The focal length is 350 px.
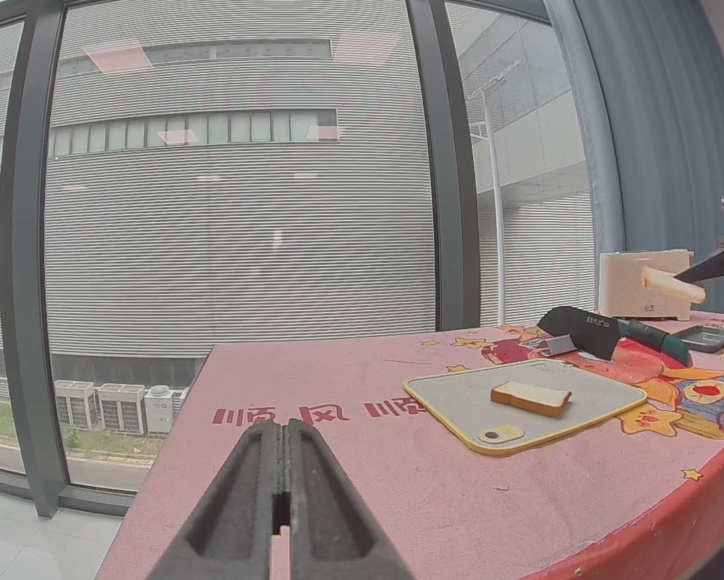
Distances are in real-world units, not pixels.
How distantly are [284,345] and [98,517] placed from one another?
109.1 centimetres

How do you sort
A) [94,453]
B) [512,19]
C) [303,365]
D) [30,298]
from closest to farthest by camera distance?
[303,365] < [30,298] < [94,453] < [512,19]

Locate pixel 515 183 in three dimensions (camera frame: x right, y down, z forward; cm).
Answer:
(61.0, -39.2, 129.7)

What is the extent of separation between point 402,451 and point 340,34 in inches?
52.90

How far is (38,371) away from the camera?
83.1cm

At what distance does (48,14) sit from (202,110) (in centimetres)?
76.5

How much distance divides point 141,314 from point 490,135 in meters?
1.432

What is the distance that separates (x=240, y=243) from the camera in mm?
1069

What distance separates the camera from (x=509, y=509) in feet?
0.734

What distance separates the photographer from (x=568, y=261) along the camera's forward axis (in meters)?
1.383

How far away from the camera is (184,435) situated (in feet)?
0.980

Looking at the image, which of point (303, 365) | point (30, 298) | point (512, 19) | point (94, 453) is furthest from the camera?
point (512, 19)

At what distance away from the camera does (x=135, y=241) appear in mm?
969

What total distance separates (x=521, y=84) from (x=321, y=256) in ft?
3.625

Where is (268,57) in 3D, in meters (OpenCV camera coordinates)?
(-0.295, -0.822, 1.026)

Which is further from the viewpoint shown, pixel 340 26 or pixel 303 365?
pixel 340 26

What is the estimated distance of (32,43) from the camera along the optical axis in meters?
0.628

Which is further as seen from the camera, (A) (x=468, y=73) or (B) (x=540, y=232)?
(B) (x=540, y=232)

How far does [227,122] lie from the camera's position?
39.87 inches

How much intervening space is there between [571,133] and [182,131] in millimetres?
1559

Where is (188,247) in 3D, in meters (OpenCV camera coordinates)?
(-0.561, -0.132, 1.022)

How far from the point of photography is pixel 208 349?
1072 millimetres

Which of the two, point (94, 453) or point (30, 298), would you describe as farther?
point (94, 453)
